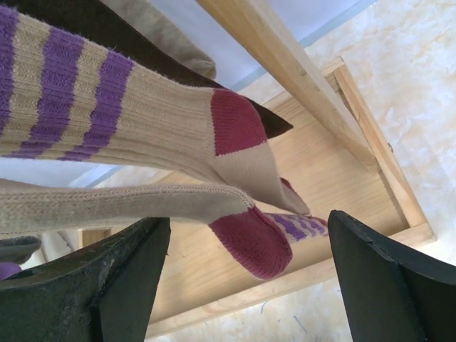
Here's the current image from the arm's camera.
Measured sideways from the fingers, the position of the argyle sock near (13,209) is 0.052 m to the left.
